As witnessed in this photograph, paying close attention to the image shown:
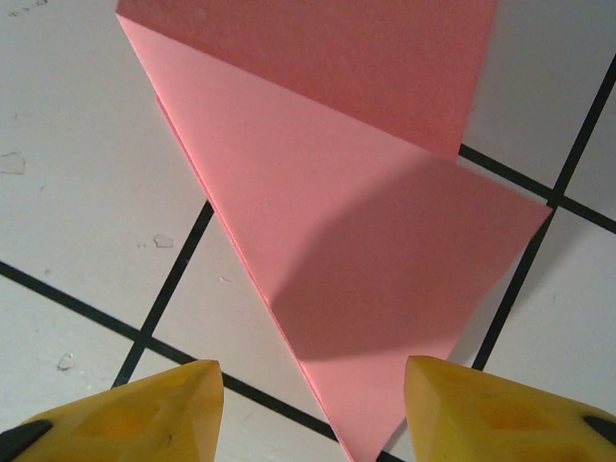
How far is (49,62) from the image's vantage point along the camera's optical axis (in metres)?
0.13

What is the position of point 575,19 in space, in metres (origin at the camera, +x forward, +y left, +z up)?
(0.133, -0.090, 0.071)

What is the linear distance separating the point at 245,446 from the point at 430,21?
14.8 centimetres

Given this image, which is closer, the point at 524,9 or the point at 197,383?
the point at 197,383

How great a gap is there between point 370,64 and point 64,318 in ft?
0.41

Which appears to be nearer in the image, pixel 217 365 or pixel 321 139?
pixel 217 365

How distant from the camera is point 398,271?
0.12 meters

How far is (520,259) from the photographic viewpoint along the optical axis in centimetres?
12.8

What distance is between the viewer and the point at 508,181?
12.9 centimetres

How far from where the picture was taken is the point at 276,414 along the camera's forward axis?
123 millimetres

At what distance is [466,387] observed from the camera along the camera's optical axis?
73 mm

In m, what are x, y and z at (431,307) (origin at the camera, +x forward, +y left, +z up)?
(0.124, -0.039, -0.024)

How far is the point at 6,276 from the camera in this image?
122mm

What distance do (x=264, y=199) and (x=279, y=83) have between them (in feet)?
0.12

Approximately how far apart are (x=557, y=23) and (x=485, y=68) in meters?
0.03

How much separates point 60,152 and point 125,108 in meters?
0.03

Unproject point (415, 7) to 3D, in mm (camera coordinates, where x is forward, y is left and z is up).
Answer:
(126, -34, 72)

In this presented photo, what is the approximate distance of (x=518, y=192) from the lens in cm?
12.7

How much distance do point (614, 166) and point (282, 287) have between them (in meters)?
0.12

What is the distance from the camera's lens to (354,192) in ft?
0.40

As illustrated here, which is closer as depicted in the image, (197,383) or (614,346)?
(197,383)
